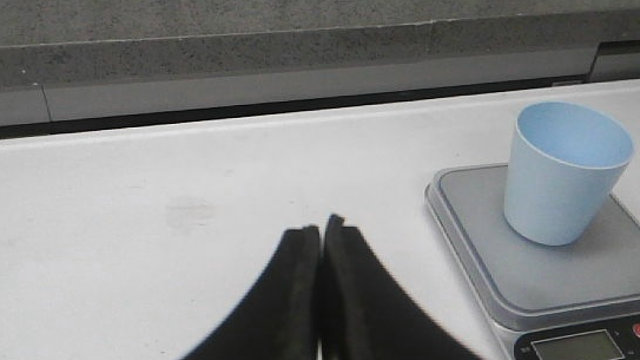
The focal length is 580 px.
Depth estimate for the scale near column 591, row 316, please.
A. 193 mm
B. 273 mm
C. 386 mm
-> C
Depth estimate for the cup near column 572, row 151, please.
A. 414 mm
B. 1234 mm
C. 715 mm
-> A
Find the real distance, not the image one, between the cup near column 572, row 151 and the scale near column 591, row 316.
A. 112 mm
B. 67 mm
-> A
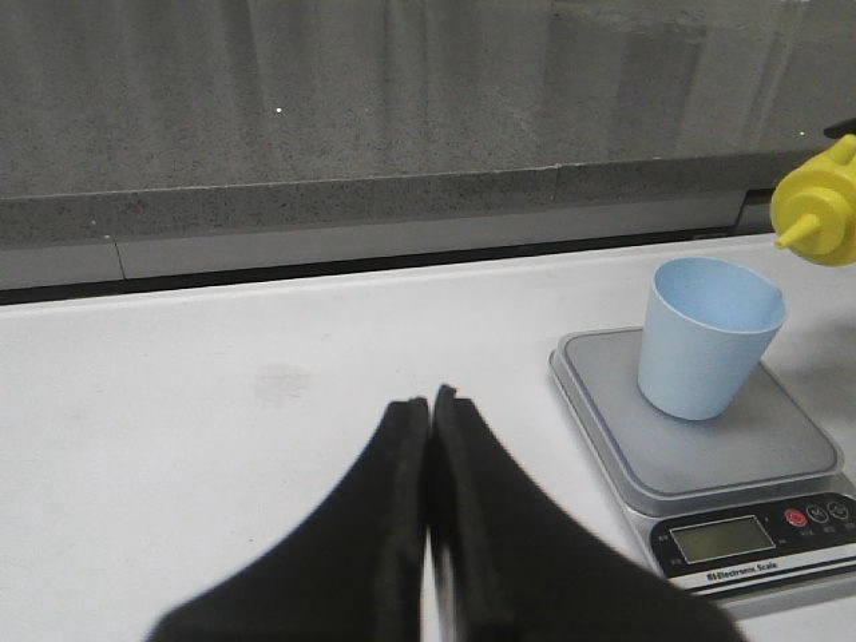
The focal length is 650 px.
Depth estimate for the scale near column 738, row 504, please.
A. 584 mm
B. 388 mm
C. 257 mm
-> B
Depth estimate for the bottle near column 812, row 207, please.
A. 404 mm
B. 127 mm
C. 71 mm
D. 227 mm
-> A
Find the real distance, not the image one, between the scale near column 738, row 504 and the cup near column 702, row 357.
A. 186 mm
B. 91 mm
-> B
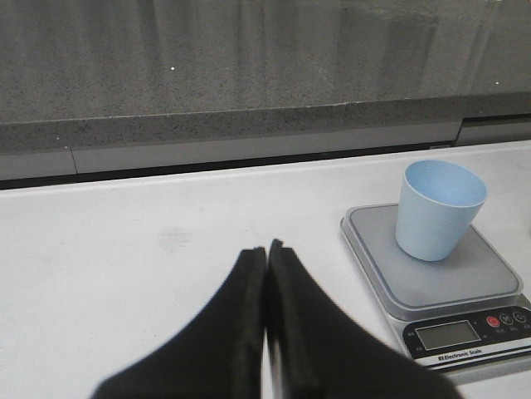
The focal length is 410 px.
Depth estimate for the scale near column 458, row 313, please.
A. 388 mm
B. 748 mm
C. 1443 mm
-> A
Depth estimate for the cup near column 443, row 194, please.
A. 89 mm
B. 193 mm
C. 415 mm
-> C
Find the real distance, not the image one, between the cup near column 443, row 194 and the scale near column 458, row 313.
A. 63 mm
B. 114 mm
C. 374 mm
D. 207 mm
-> B
